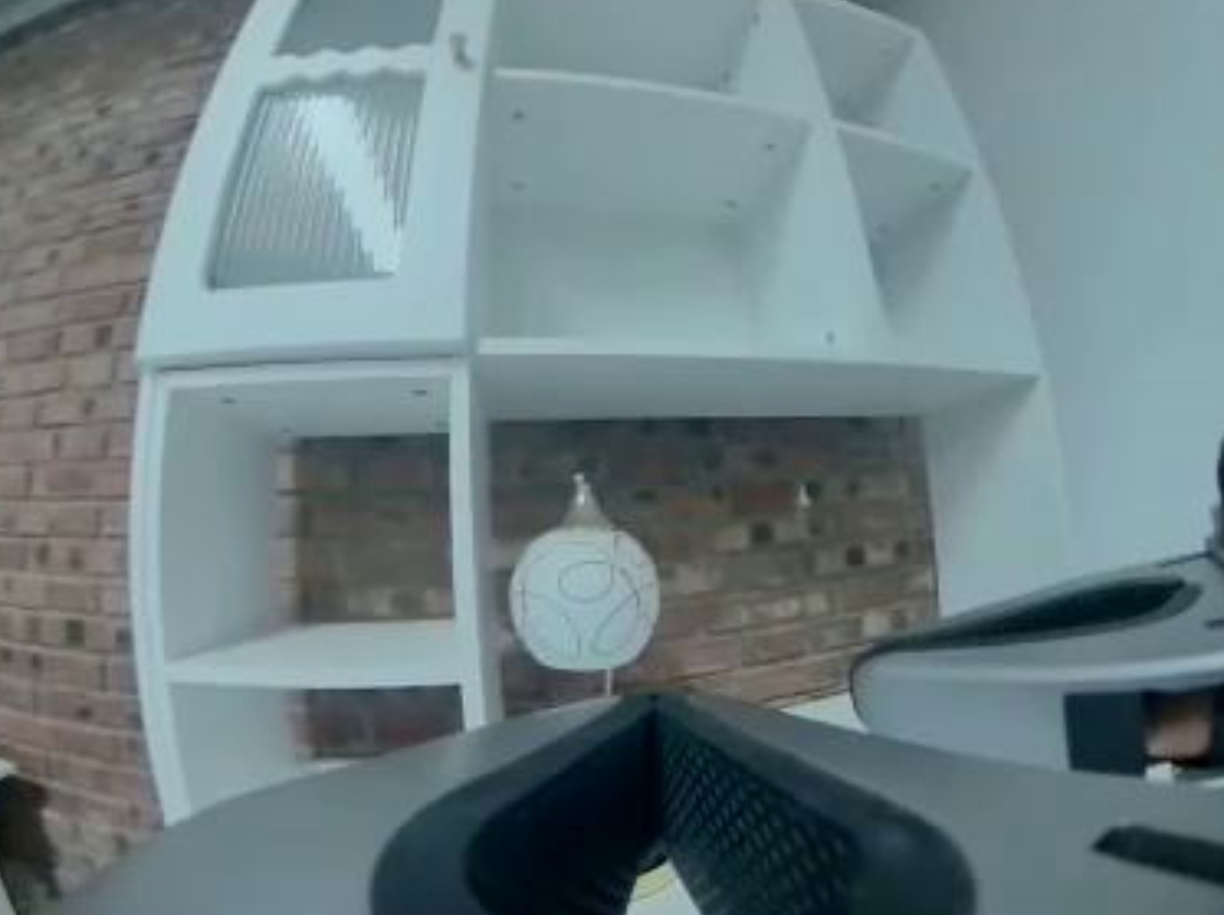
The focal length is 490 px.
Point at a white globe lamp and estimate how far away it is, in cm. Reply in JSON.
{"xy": [582, 595], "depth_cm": 37.3}
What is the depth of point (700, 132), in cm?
54.7
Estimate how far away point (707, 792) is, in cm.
8.4
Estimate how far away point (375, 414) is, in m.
0.479
